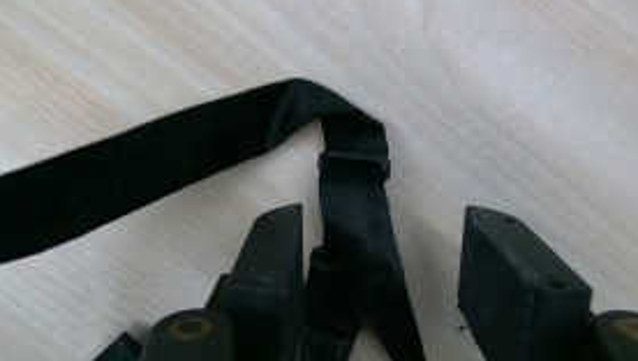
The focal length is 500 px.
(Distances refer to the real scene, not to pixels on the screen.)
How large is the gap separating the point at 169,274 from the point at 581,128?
4.17 inches

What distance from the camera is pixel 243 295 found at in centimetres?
7.0

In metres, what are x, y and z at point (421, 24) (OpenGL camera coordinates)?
(0.025, 0.038, -0.123)

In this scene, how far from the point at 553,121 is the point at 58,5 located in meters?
0.122

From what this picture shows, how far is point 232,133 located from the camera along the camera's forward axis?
117 mm

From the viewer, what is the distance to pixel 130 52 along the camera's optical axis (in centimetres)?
12.3

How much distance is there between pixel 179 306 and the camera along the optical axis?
0.119 meters

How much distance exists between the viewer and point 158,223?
0.393ft

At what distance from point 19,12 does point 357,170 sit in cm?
8.7

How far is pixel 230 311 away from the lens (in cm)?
7.1

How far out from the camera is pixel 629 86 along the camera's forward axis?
0.123 metres

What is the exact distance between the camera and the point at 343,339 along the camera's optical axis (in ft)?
0.373

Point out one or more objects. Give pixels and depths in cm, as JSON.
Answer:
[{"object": "thin looped strap", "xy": [82, 186], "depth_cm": 11.3}]

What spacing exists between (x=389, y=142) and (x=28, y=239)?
0.282 ft

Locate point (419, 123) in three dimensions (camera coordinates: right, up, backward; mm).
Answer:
(24, 14, -122)

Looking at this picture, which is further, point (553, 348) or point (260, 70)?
point (260, 70)

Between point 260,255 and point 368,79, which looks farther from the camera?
point 368,79
